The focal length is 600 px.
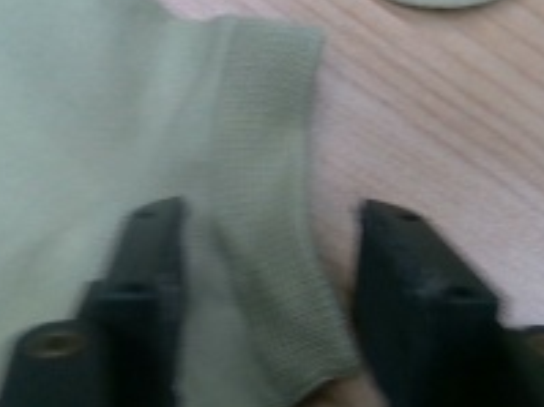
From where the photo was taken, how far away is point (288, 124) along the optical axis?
4.82 inches

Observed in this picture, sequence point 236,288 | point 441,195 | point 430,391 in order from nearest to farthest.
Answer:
point 430,391, point 236,288, point 441,195

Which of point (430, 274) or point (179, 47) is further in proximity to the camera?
point (179, 47)

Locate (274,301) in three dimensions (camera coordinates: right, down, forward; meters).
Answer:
(0.000, 0.018, 0.109)

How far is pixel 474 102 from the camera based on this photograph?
5.06 inches

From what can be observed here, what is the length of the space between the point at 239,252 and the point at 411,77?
0.055 meters

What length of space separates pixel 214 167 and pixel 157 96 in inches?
0.78

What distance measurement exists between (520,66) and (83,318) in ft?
0.347

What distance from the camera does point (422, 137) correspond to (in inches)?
4.93

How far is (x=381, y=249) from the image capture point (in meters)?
0.086

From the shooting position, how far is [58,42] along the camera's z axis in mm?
124

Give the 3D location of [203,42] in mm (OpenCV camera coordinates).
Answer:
(-15, -34, 127)

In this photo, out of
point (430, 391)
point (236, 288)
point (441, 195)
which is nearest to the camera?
point (430, 391)

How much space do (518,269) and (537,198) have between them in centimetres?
1.5

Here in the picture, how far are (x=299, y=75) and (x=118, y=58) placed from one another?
38 millimetres

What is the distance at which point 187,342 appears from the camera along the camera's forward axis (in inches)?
4.03

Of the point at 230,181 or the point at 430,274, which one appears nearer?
the point at 430,274

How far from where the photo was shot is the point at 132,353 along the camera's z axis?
0.071 m

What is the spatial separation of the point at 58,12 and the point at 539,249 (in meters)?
0.110

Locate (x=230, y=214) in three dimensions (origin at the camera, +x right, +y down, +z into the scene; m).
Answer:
(-0.008, 0.002, 0.116)

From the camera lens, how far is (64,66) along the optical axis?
0.123 metres

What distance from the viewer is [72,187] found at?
115 mm
